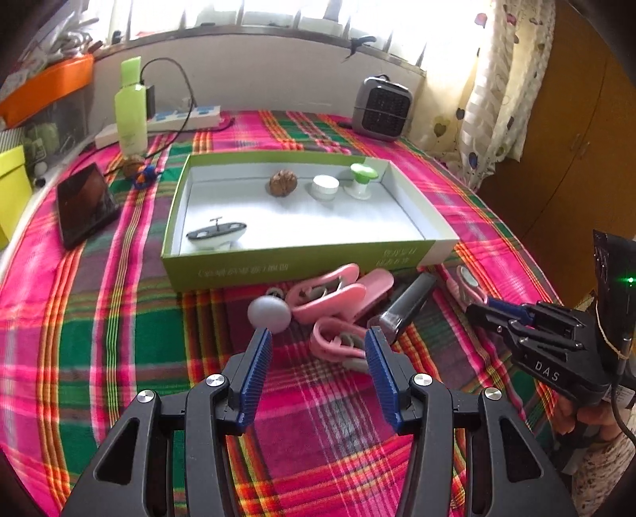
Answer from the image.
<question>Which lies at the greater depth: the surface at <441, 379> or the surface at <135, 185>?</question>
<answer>The surface at <135, 185></answer>
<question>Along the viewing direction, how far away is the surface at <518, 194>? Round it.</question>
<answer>0.74 meters</answer>
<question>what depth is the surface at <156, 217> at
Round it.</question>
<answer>0.19 meters</answer>
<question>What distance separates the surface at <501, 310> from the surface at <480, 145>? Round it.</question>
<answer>0.58 meters</answer>
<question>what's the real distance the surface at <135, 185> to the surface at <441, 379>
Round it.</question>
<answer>0.35 meters</answer>
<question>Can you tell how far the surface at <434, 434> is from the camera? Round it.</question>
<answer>0.05 meters</answer>
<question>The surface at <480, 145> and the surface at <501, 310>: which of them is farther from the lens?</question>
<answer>The surface at <480, 145></answer>
